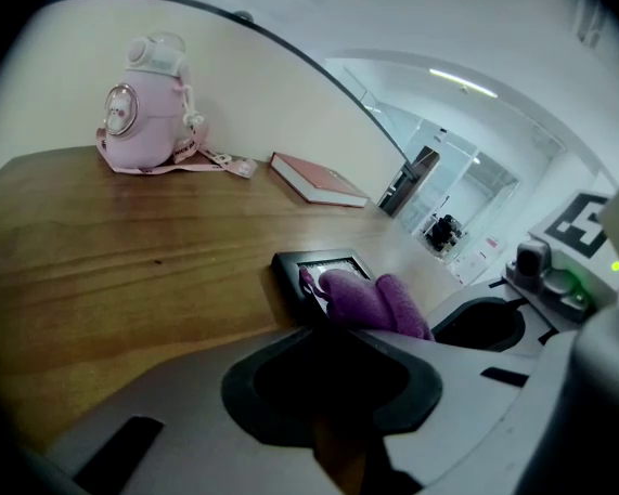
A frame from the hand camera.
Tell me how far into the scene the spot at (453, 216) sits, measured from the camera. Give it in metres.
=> Around 3.30 metres.
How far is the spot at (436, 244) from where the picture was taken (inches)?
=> Somewhere near 138 inches.
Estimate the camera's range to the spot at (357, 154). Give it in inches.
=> Its depth is about 21 inches.
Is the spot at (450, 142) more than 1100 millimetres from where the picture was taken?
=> Yes
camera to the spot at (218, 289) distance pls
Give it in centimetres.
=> About 11 centimetres from the camera.
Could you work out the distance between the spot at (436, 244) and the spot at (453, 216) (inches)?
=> About 36 inches apart.
